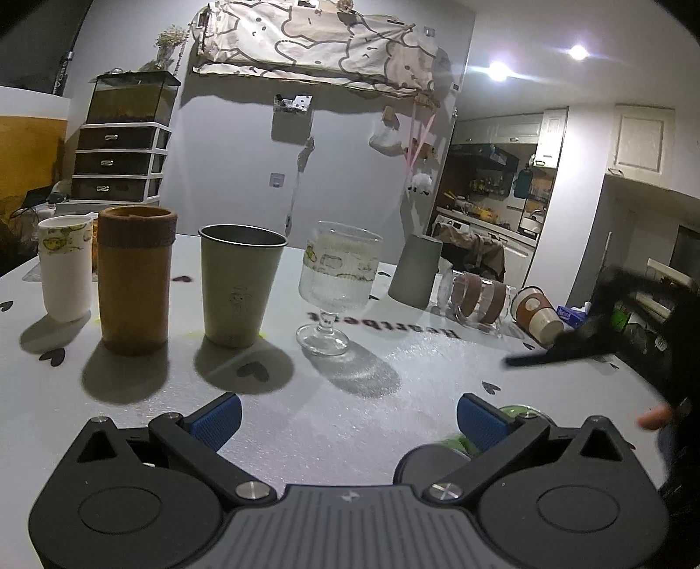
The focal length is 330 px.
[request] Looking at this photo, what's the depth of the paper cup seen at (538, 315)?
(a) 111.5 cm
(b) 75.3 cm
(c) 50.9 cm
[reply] (c) 50.9 cm
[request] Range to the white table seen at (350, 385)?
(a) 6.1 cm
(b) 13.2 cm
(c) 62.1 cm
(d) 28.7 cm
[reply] (d) 28.7 cm
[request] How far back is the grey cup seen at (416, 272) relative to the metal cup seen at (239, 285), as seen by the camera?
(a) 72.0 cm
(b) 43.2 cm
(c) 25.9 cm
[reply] (c) 25.9 cm
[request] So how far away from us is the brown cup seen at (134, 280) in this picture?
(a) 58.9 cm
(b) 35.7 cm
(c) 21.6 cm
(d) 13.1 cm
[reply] (c) 21.6 cm
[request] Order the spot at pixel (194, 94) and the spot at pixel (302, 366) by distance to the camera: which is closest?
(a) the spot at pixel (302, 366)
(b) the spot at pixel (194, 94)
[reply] (a) the spot at pixel (302, 366)
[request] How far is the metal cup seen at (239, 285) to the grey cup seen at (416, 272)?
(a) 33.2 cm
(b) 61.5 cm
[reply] (a) 33.2 cm
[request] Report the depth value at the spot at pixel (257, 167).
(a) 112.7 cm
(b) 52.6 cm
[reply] (a) 112.7 cm
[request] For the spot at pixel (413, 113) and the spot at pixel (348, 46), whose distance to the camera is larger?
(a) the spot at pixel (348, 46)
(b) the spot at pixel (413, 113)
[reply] (b) the spot at pixel (413, 113)
